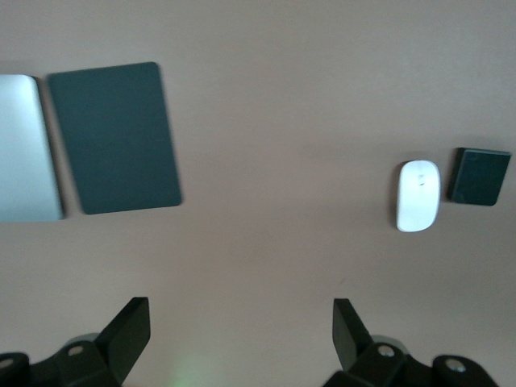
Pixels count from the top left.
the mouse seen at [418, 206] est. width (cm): 6.3
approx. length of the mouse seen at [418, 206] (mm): 109
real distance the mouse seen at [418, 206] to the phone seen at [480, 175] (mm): 103
